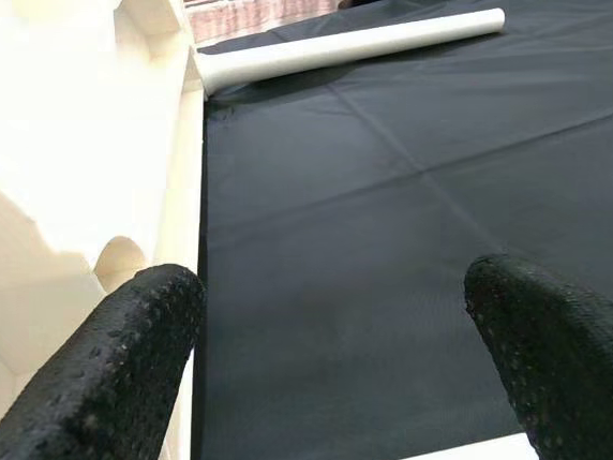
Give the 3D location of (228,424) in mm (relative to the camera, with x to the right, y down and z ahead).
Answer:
(-32, 79, 176)

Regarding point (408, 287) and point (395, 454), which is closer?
point (395, 454)

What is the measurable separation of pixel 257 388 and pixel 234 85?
393 millimetres

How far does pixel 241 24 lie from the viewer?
108.3 cm

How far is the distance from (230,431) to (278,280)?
8.8 cm

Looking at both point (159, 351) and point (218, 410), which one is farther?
point (218, 410)

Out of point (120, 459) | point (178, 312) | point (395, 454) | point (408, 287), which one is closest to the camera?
point (120, 459)

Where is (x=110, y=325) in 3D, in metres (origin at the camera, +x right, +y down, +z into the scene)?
(-0.030, 0.015, 0.067)

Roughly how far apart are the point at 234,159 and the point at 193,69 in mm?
139

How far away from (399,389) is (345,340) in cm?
3.5

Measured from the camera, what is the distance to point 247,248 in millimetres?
271

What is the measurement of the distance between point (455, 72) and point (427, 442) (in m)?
0.395

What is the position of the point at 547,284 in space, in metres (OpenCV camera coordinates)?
(0.042, 0.010, 0.075)

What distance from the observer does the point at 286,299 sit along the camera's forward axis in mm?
227

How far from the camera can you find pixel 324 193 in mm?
307

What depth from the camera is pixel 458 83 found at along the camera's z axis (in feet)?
1.402

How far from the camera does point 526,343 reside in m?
0.077

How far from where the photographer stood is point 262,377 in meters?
0.191

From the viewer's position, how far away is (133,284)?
0.260 feet

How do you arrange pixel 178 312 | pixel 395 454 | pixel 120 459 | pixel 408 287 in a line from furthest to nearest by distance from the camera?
pixel 408 287
pixel 395 454
pixel 178 312
pixel 120 459

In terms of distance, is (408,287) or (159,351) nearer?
(159,351)

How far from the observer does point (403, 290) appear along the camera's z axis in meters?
0.218

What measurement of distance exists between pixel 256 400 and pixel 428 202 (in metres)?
0.164
